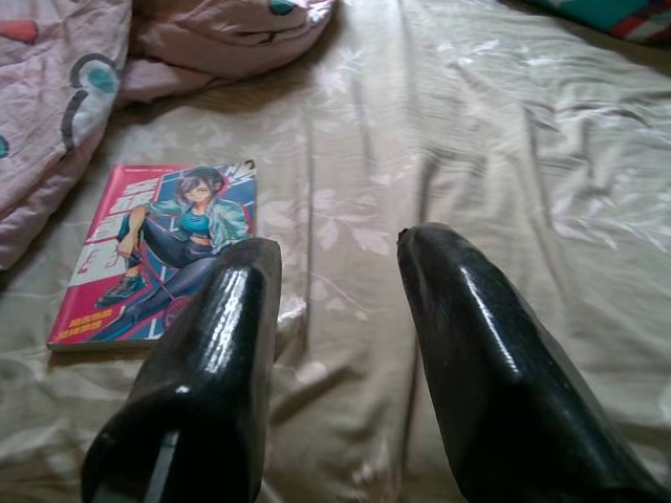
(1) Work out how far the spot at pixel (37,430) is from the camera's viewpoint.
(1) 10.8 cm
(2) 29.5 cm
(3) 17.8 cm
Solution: 2
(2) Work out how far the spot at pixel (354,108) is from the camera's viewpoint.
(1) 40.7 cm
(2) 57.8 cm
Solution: 2
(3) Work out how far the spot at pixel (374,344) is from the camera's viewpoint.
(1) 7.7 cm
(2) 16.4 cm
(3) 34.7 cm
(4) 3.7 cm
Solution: 3
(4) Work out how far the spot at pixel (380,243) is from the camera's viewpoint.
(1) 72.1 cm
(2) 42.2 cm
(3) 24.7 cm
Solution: 2
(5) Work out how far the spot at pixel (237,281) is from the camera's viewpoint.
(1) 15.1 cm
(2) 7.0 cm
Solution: 2
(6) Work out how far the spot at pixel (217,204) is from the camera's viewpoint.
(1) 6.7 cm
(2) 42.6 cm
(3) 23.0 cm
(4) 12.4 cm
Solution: 2
